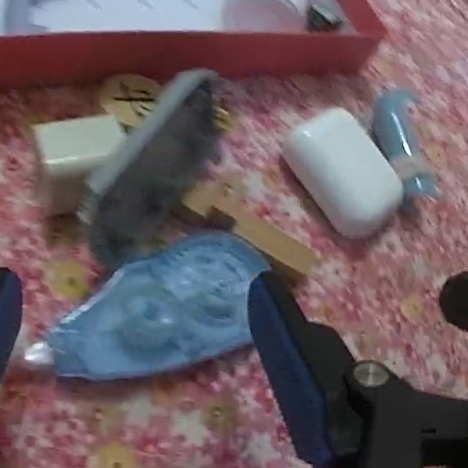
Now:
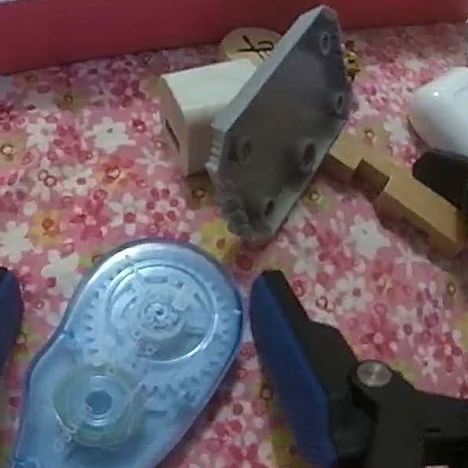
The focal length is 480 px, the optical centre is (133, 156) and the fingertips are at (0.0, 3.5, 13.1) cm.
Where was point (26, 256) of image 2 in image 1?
out of view
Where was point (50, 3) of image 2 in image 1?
out of view
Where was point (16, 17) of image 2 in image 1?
out of view
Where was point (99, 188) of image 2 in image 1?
out of view
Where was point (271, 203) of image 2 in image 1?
[131, 237]
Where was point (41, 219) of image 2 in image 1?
out of view
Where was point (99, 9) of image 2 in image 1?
out of view
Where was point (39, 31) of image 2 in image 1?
out of view
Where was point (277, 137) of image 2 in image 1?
[142, 183]
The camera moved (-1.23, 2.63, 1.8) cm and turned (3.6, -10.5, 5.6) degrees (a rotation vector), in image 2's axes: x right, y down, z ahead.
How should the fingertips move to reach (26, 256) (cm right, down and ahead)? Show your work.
Same point in image 1: out of view, so can't triangulate
Depth by eye ≈ 12.6 cm
Right of the camera = (x - centre x) * depth / focal length = (26 - 133) * 12.6 / 480 = -2.8 cm
Down from the camera = (y - centre y) * depth / focal length = (256 - 156) * 12.6 / 480 = 2.6 cm
From the fingertips = (right, down, depth) - fingertips = (-2.8, 2.6, 12.6) - (0.0, 3.5, 13.1) = (-2.8, -0.9, -0.5) cm
Is that point where the fingertips would close? maybe
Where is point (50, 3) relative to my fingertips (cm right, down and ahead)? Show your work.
Same point in image 1: out of view, so can't triangulate
Depth by eye ≈ 14.6 cm
Right of the camera ≈ -2.6 cm
Down from the camera ≈ -4.9 cm
From the fingertips = (right, down, depth) - fingertips = (-2.6, -4.9, 14.6) - (0.0, 3.5, 13.1) = (-2.6, -8.4, 1.5) cm
Is that point where the fingertips would close? no
